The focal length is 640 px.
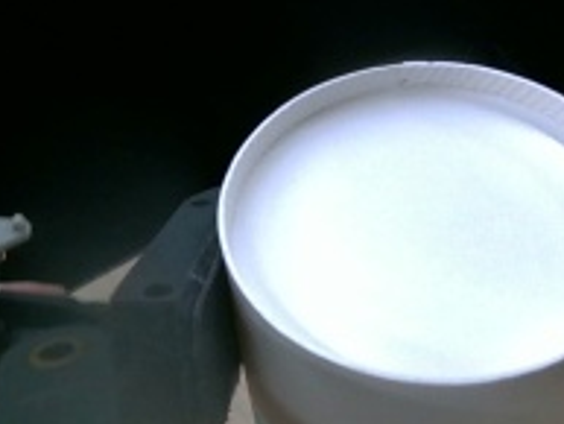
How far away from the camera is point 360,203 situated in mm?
86

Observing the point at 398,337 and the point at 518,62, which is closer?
the point at 398,337

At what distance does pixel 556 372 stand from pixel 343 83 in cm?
5.1

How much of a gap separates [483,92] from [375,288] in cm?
3.6

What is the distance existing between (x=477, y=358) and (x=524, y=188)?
0.086 feet

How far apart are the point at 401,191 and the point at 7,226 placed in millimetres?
239

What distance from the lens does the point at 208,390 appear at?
79mm

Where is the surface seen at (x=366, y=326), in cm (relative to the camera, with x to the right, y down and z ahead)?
(1.0, 1.3, 7.5)

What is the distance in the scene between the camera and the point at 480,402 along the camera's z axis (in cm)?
6.6

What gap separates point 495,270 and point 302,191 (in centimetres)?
2.8

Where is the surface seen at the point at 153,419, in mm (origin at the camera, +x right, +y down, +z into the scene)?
(-14, 24, 76)

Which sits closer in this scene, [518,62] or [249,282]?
[249,282]

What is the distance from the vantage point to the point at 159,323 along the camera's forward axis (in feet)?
0.24

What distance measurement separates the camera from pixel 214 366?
81mm

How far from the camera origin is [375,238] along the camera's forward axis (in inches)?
3.25

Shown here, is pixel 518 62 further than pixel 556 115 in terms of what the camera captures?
Yes

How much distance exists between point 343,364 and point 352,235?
0.02 metres

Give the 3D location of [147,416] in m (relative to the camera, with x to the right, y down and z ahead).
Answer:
(-0.015, 0.023, 0.076)

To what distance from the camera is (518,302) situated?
0.242 ft

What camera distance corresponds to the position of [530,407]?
0.07 meters

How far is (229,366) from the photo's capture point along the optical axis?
0.09m
